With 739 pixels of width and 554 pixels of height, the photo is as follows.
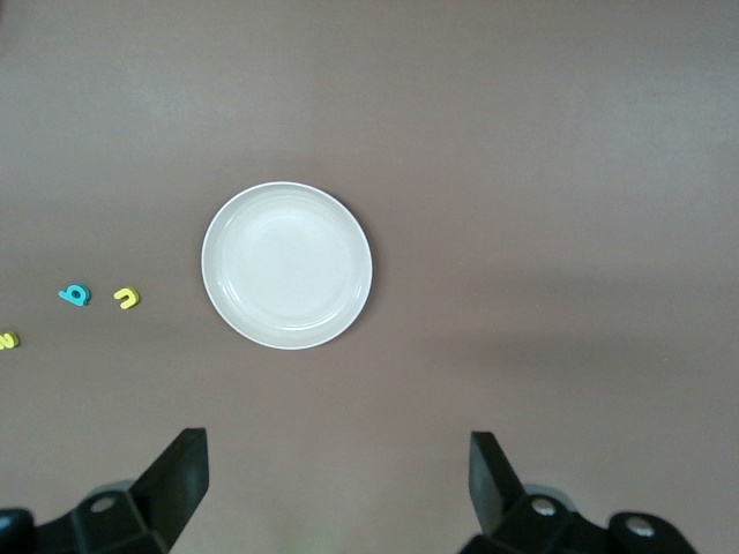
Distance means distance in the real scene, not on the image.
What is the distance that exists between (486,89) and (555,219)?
0.169m

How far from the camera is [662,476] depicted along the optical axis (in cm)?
59.3

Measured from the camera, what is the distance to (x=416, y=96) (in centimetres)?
49.4

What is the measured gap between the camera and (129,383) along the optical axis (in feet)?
1.930

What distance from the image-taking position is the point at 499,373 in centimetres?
56.7

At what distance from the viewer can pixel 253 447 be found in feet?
1.986

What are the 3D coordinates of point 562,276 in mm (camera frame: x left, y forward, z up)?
(-229, 537, 3)

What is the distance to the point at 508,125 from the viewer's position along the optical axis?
0.498m

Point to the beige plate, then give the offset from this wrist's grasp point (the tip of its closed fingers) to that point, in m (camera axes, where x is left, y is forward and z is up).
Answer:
[286,263], offset (0.092, 0.374, 0.078)

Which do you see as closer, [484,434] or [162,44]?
[484,434]

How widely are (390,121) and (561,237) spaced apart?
0.241 metres

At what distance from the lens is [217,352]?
22.61 inches

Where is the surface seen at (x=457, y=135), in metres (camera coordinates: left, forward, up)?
(-0.096, 0.502, 0.161)

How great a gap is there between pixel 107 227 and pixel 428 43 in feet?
1.421

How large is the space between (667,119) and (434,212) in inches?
10.88

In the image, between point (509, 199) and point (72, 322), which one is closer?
point (509, 199)

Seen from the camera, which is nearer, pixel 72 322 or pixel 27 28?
pixel 27 28

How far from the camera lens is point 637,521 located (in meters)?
0.097
